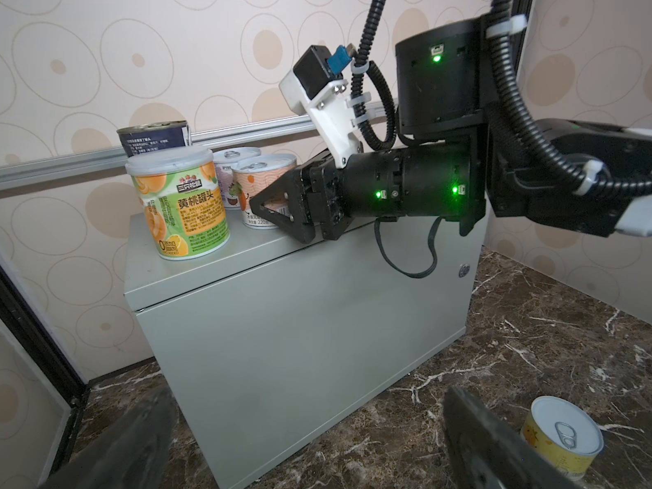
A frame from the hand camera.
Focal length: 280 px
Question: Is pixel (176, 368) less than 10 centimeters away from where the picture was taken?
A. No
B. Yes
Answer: A. No

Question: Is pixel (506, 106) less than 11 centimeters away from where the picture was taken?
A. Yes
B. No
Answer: B. No

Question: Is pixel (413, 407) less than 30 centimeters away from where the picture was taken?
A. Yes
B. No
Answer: B. No

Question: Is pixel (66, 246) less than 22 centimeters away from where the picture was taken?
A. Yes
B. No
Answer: B. No

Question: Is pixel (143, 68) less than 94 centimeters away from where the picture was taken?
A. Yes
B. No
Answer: A. Yes

